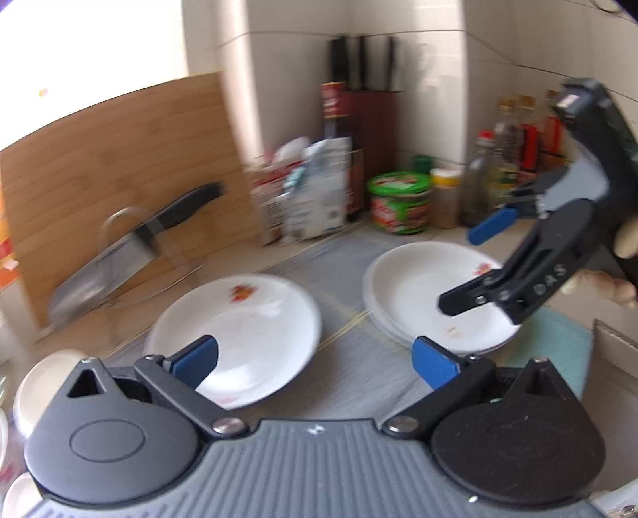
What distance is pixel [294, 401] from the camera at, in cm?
24.9

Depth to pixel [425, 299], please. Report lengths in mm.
342

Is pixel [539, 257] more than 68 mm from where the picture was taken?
yes

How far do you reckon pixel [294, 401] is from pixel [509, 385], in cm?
20.5

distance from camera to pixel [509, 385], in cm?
8.0

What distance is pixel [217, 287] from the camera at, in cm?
35.0

